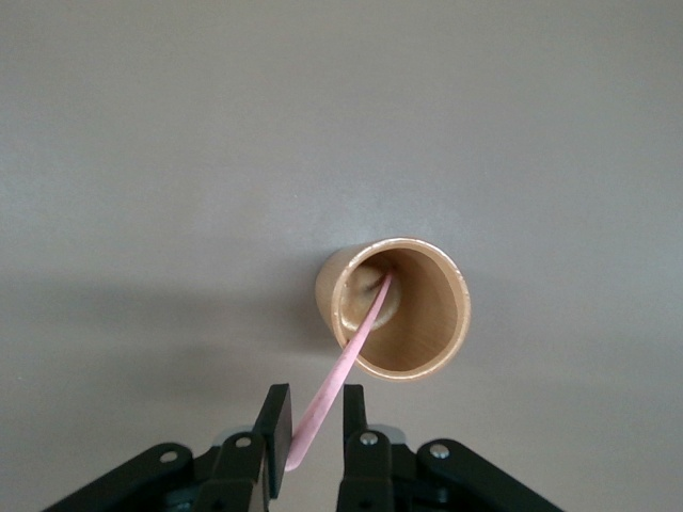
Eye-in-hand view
> which is deeper the chopstick at x=339, y=376 or pixel x=356, y=28
pixel x=356, y=28
> Tell me which of pixel x=508, y=340 and pixel x=407, y=346 sits nearer to the lens.
pixel x=407, y=346
> Pixel x=569, y=490 and the chopstick at x=339, y=376: distance?
33.3 centimetres
> How far is pixel x=603, y=424 from me, looking through this camera?
38.1 centimetres
> What's the 3D distance pixel x=603, y=424 to pixel x=358, y=376?
23.7 centimetres
> Checking: how far is pixel x=370, y=221 from pixel x=407, y=346?
12.0 centimetres
